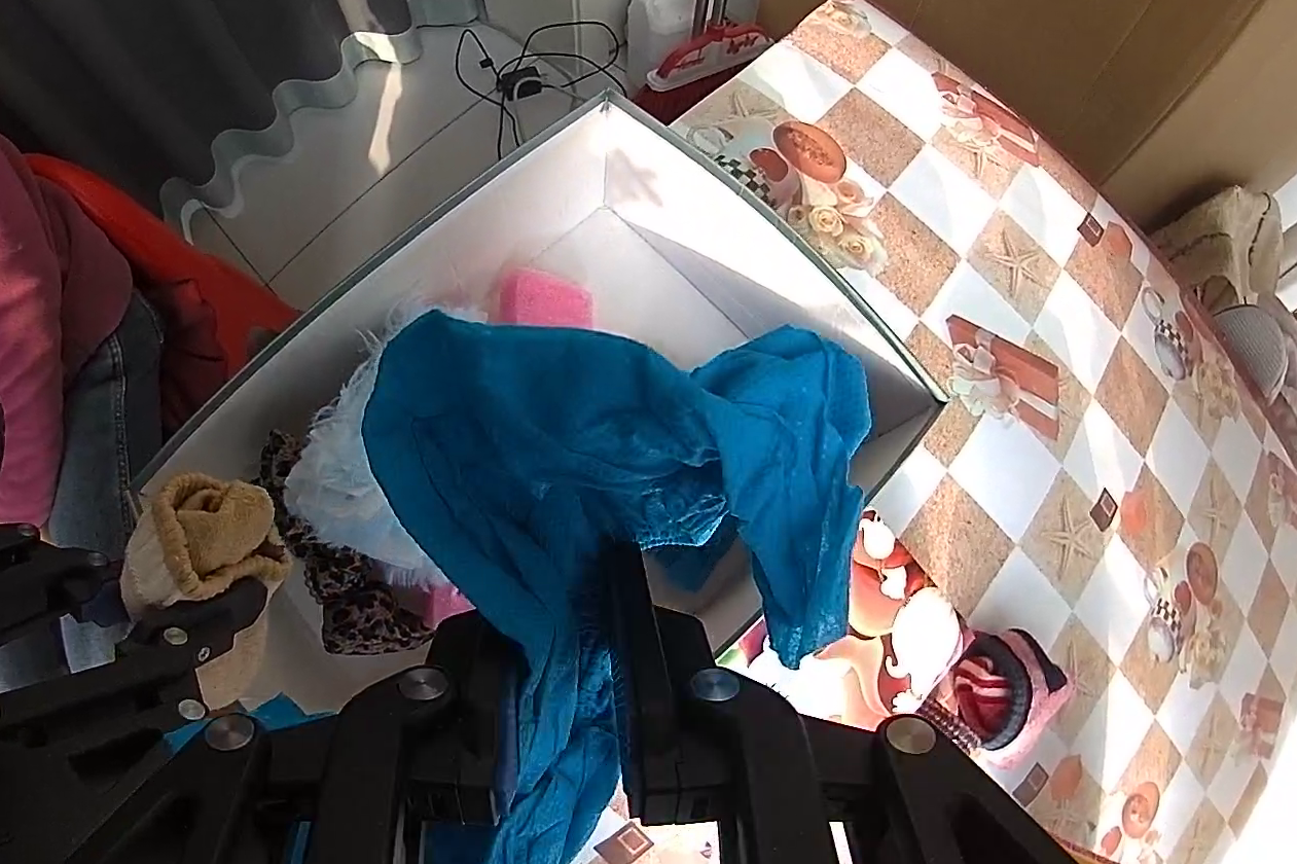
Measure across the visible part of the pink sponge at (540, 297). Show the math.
True size ≈ 4.7 cm
Endpoints: (499, 295), (591, 300)
Size in the image = √((591 − 499)² + (300 − 295)²) = 92 px
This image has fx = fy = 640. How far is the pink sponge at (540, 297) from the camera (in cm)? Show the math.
Distance from the camera = focal length × true size / size in the image = 640 × 4.7 / 92 = 32.7 cm
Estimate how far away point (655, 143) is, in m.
0.270
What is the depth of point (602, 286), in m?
0.343
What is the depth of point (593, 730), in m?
0.110
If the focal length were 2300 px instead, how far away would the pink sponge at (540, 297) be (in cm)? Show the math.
Distance from the camera = focal length × true size / size in the image = 2300 × 4.7 / 92 = 117.5 cm
